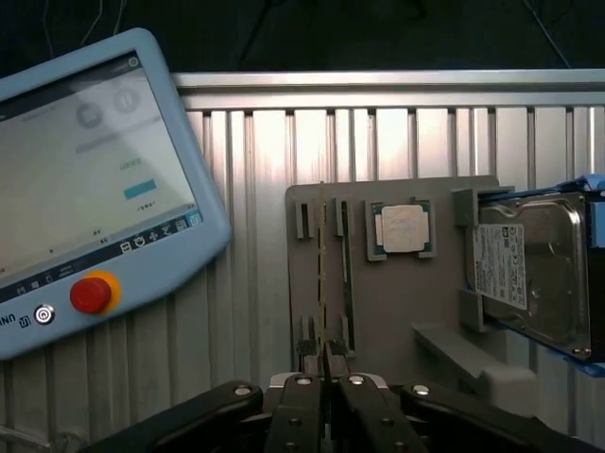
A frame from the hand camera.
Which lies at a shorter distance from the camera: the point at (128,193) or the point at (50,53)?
the point at (128,193)
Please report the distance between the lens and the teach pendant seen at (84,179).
roughly 324 mm
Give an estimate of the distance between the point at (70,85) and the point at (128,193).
roughly 110 mm
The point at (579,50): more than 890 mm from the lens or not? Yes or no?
yes
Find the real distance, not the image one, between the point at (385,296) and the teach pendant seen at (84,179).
roughly 293 mm
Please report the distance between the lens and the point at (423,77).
roughly 362 mm
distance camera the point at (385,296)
roughly 355 mm
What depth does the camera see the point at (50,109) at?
roughly 325 mm
